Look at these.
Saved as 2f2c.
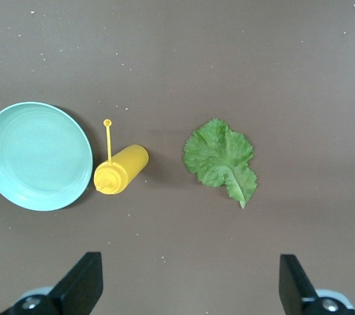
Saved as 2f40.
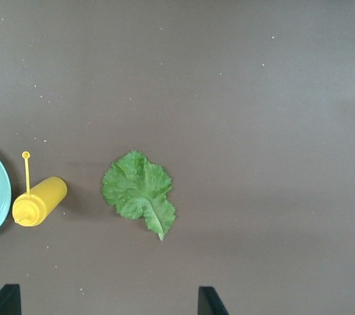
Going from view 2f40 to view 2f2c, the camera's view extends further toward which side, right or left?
Left
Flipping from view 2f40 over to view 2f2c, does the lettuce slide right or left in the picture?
Right
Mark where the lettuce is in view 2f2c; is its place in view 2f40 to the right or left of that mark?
Left
